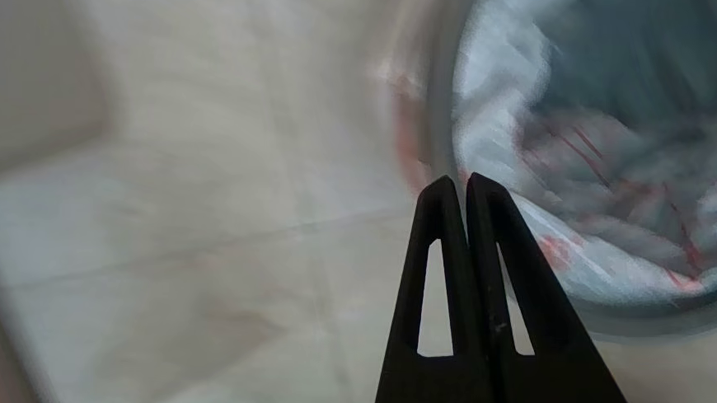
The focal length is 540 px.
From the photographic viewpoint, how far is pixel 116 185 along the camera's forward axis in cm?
53.8

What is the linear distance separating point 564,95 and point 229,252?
0.358m

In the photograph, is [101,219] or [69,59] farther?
[101,219]

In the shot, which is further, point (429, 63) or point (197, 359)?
point (197, 359)

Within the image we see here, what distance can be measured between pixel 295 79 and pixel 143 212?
7.77 inches

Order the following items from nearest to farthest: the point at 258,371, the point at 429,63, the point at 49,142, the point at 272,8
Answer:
1. the point at 429,63
2. the point at 49,142
3. the point at 272,8
4. the point at 258,371

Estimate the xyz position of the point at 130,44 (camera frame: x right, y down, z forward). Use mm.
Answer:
(-205, -142, 512)

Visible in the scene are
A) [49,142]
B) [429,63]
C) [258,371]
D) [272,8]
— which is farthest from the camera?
[258,371]

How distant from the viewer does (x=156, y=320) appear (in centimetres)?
57.5

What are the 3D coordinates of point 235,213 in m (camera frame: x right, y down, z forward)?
(-0.121, 0.013, 0.550)

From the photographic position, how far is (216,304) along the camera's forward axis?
573 mm

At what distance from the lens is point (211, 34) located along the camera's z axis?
20.15 inches

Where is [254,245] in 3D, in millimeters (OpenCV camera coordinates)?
(-105, 45, 558)

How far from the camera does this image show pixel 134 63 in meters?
0.516

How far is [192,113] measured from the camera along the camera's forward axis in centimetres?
52.6

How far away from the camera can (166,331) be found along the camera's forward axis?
0.579 meters

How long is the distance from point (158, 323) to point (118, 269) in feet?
0.225

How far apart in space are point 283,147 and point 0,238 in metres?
0.281

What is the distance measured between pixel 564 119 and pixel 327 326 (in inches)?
13.25

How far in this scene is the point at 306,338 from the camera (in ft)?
1.923

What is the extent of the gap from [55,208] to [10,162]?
0.607 feet

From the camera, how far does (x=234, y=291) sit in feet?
1.870
